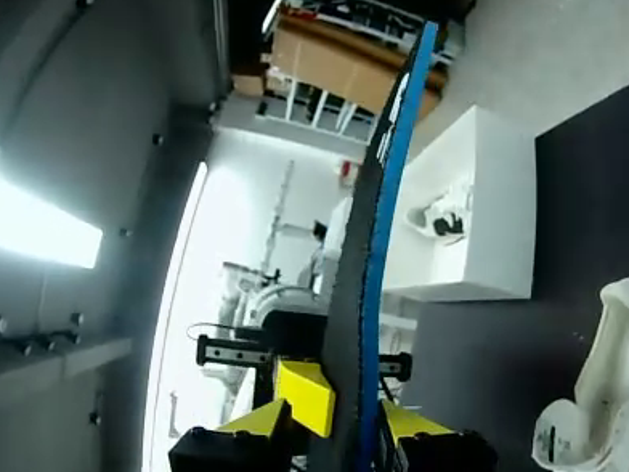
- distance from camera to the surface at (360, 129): 4.95 m
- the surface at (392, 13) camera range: 2.81 m
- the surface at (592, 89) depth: 1.09 m
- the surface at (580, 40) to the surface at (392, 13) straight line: 2.10 m
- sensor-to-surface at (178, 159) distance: 4.81 m
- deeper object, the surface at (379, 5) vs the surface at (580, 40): The surface at (379, 5)
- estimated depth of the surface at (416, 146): 3.40 m
